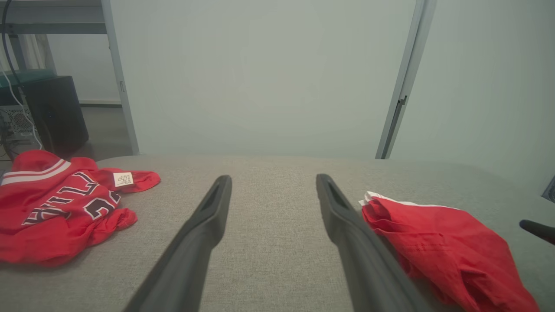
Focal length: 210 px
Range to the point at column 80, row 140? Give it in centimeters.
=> I'd estimate 145.2 centimeters.
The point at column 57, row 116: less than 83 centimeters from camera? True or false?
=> False.
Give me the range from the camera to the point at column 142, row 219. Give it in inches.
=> Maybe 11.7 inches.
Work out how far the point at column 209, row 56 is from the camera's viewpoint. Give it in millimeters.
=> I'd estimate 688 millimeters.
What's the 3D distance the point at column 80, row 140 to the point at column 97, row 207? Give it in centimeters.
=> It's about 164.6 centimeters.
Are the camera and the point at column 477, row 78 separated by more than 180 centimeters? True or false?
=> False.
